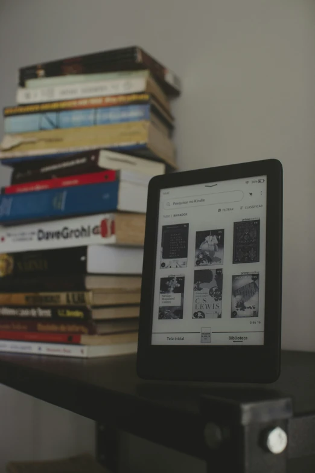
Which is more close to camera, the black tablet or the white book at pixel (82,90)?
the black tablet

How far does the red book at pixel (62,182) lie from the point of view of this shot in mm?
751 mm

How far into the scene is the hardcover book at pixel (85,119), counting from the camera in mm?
776 mm

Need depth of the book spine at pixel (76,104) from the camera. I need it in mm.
781 mm

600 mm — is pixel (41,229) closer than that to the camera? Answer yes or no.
no

